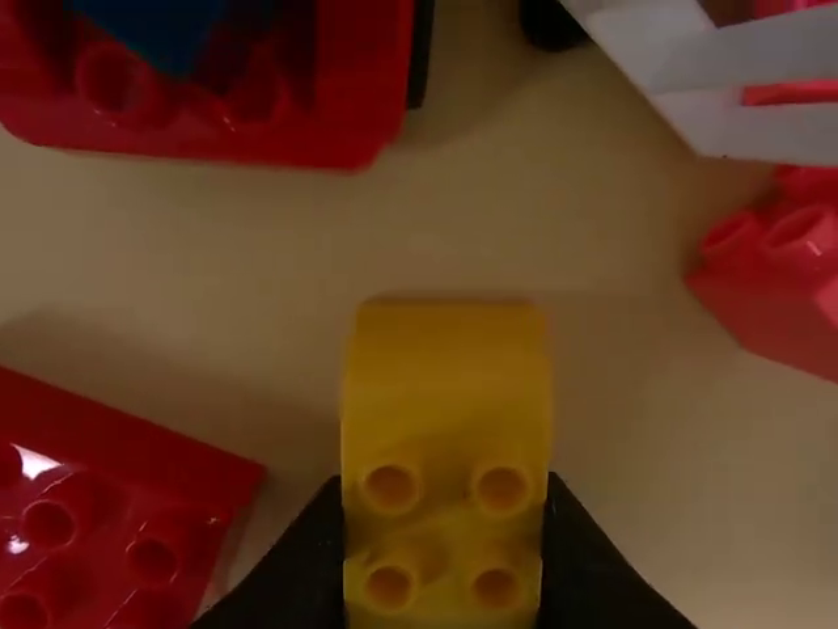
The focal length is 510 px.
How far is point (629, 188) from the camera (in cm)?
9.1
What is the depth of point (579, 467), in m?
0.099
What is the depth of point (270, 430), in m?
0.099
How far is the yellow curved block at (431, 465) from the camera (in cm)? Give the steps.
True span ≈ 3.2 cm
Edges: (342, 465), (547, 465)
Apparent span = 547 - 342 = 205 px
Depth = focal length * true span / apparent span = 510 * 3.2 / 205 = 8.0 cm
